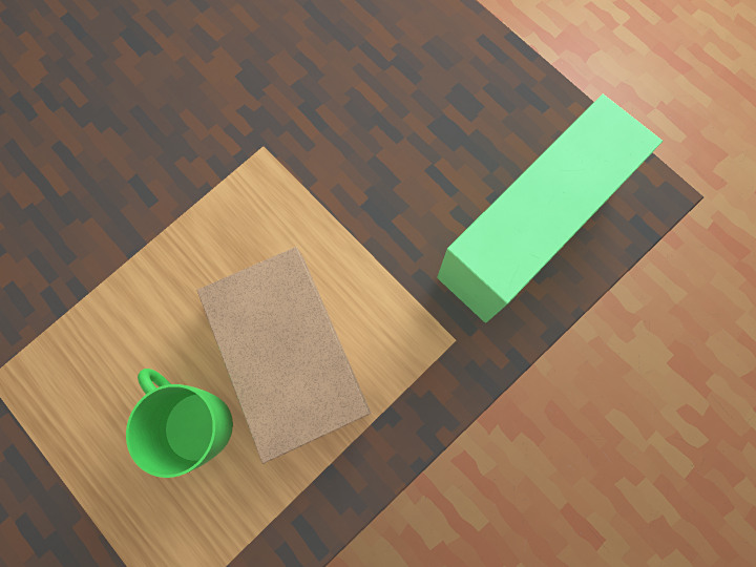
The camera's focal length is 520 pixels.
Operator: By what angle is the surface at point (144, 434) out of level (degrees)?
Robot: 86°.
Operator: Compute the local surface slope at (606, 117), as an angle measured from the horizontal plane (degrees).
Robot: 0°.
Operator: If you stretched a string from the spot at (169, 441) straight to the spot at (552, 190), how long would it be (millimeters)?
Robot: 428 millimetres.
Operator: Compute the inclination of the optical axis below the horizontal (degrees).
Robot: 77°.
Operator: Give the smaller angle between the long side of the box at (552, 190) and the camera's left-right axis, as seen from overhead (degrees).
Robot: 45°.
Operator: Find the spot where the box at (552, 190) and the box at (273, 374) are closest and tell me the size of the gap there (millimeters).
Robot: 119 millimetres.
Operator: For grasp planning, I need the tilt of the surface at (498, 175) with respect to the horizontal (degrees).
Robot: 0°.
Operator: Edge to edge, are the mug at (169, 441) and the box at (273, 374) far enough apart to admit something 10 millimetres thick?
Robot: Yes.
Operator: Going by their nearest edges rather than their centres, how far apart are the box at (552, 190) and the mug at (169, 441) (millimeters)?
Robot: 242 millimetres.
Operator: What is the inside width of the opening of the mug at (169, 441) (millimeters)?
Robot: 73 millimetres.
